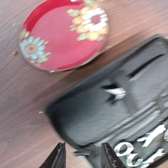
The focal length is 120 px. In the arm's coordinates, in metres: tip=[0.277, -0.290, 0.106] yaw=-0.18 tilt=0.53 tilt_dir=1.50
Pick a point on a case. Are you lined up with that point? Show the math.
Case: at (107, 109)
Going straight down, the gripper lands at: (86, 128)
Gap right in the image ≈ 0.028 m
Gap up in the image ≈ 0.030 m
Image right, in the arm's axes = (cos(yaw), sin(yaw)) = (cos(-0.18), sin(-0.18)) = (0.984, -0.179)
Image up, in the arm's axes = (-sin(yaw), cos(yaw)) = (0.179, 0.984)
Move = gap right · image right + gap up · image up = 0.028 · (0.984, -0.179) + 0.030 · (0.179, 0.984) = (0.033, 0.025) m
Goal = tip + move = (0.277, -0.290) + (0.033, 0.025) = (0.310, -0.265) m
Length of the move = √(0.033² + 0.025²) = 0.041 m
Lined up (within 0.02 m)? 0.041 ≥ 0.02, so no
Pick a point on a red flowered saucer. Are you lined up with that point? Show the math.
Red flowered saucer: at (61, 35)
Going straight down, the gripper lands at: (86, 128)
Gap right in the image ≈ -0.043 m
Gap up in the image ≈ 0.153 m
Image right, in the arm's axes = (cos(yaw), sin(yaw)) = (cos(-0.18), sin(-0.18)) = (0.984, -0.179)
Image up, in the arm's axes = (-sin(yaw), cos(yaw)) = (0.179, 0.984)
Move = gap right · image right + gap up · image up = -0.043 · (0.984, -0.179) + 0.153 · (0.179, 0.984) = (-0.015, 0.158) m
Goal = tip + move = (0.277, -0.290) + (-0.015, 0.158) = (0.262, -0.132) m
Length of the move = √((-0.015)² + 0.158²) = 0.159 m
Lined up (within 0.02 m)? 0.159 ≥ 0.02, so no
